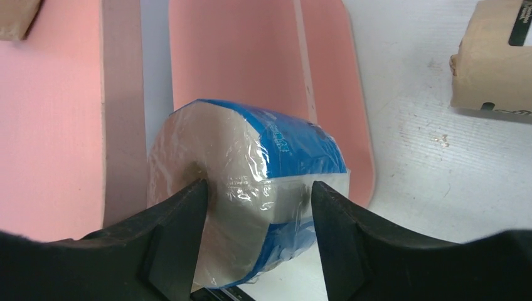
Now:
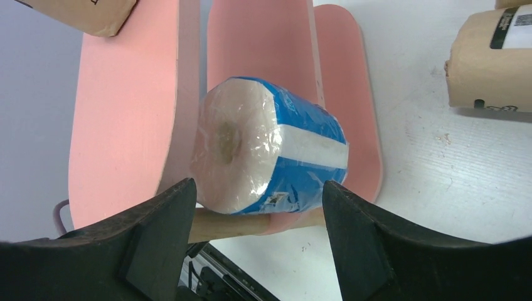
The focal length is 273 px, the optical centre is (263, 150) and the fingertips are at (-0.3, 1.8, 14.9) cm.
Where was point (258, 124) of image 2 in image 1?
[240, 172]
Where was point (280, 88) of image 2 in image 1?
[266, 116]
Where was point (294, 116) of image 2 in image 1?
[288, 160]
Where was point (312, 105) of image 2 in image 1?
[305, 124]
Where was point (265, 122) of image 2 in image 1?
[250, 172]
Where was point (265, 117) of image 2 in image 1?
[249, 165]
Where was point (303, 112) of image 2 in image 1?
[298, 149]
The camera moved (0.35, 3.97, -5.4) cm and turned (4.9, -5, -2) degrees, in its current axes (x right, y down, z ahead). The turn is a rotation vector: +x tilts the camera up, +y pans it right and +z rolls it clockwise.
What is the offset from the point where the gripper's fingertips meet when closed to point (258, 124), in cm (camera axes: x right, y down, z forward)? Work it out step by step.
In image 1: (240, 172)
Lens distortion: small
Corrected for the turn = (240, 172) rotated by (-4.9, 5, 2) degrees = (263, 195)
Disparity in y = 195 - 124 = 71 px
Pixels from centre = 195 - 150 = 45 px
Depth = (focal length * move down - pixels from centre * move ahead) / disparity = (273 * 3.97 - 45 * (-5.4)) / 71 = (1083.81 - (-243)) / 71 = 1326.81 / 71 = 18.7 cm
Right of the camera = (x - centre x) * depth / focal length = (258 - 263) * 18.7 / 273 = -0.3 cm
Down from the camera = (y - centre y) * depth / focal length = (124 - 150) * 18.7 / 273 = -1.8 cm
Offset = (right, down, depth) - fingertips = (-0.3, -1.8, 18.7) - (-0.3, 1.8, 14.9) = (0.0, -3.6, 3.8) cm
Between the fingers? no
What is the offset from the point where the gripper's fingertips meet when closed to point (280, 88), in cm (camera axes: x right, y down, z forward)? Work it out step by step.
In image 1: (266, 116)
Lens distortion: small
Corrected for the turn = (266, 116) rotated by (-4.9, 5, 2) degrees = (291, 140)
Disparity in y = 140 - 88 = 52 px
Pixels from centre = 140 - 150 = -10 px
Depth = (focal length * move down - pixels from centre * move ahead) / disparity = (273 * 3.97 - (-10) * (-5.4)) / 52 = (1083.81 - 54) / 52 = 1029.81 / 52 = 19.8 cm
Right of the camera = (x - centre x) * depth / focal length = (280 - 263) * 19.8 / 273 = 1.2 cm
Down from the camera = (y - centre y) * depth / focal length = (88 - 150) * 19.8 / 273 = -4.5 cm
Offset = (right, down, depth) - fingertips = (1.2, -4.5, 19.8) - (-0.3, 1.8, 14.9) = (1.5, -6.3, 4.9) cm
Between the fingers? no
